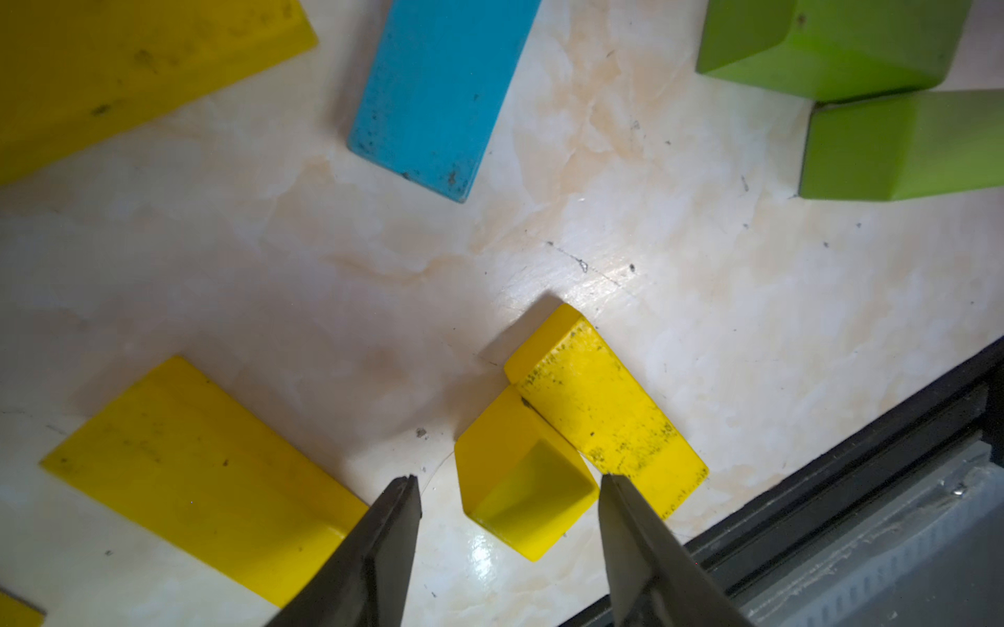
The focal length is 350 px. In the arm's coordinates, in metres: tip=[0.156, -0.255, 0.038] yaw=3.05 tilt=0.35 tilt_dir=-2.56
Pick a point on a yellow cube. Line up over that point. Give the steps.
Yellow cube: pixel (527, 486)
Where the gripper would land: (505, 495)
Gap right in the picture ≈ 0.006 m
Gap up in the picture ≈ 0.002 m
Picture right, in the arm's axes = (cos(yaw), sin(yaw)) = (cos(3.05), sin(3.05)) = (-0.996, 0.091)
Picture up, in the arm's axes = (-sin(yaw), cos(yaw)) = (-0.091, -0.996)
Move = gap right × picture right + gap up × picture up = 0.006 × (-0.996, 0.091) + 0.002 × (-0.091, -0.996) = (-0.006, -0.001) m
New position = tip + move = (0.156, -0.255) + (-0.006, -0.001) = (0.150, -0.256) m
Distance to move = √((-0.006)² + (-0.001)²) = 0.006 m
Lined up already (within 0.02 m)? 0.006 < 0.02, so yes
